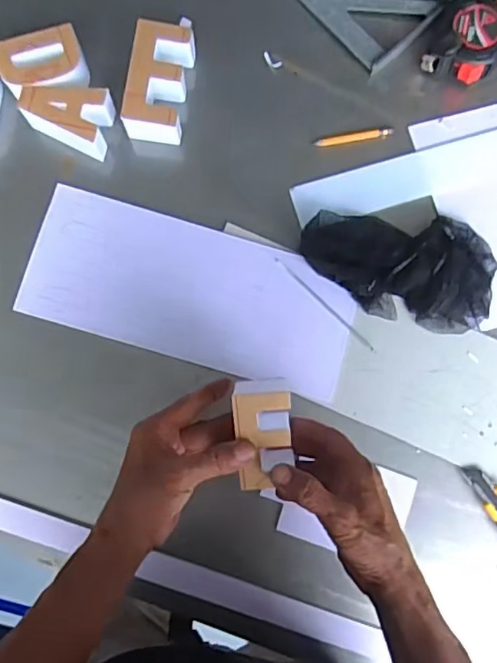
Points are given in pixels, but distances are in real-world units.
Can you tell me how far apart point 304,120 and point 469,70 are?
0.185m

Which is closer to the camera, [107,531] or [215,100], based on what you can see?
[107,531]

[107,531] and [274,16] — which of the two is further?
[274,16]

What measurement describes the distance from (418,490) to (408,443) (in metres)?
0.050

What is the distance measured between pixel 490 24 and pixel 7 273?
57.4cm

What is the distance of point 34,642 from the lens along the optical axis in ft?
1.260

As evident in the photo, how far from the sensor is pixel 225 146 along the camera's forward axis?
2.087 ft

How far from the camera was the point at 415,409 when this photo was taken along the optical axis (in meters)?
0.589

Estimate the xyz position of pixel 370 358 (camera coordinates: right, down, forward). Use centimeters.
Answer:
(12.8, 2.9, 58.9)

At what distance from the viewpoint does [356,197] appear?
24.05 inches

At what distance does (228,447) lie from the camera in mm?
456

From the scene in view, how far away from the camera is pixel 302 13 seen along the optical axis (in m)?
0.638

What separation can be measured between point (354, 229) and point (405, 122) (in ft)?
0.473

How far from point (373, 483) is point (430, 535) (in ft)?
0.606

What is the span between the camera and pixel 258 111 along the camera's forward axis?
2.087ft

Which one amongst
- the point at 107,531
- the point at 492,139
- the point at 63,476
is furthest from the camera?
the point at 492,139

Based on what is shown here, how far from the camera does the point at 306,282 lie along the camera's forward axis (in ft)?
1.952

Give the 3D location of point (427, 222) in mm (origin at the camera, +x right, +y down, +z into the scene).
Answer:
(194, -118, 607)

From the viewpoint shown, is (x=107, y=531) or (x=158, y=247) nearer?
(x=107, y=531)

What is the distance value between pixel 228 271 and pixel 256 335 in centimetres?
7.3

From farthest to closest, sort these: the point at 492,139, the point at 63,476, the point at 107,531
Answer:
the point at 492,139, the point at 63,476, the point at 107,531

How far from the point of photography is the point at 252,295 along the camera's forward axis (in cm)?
58.9

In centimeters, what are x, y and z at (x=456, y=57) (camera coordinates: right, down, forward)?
(22.5, -29.6, 60.9)
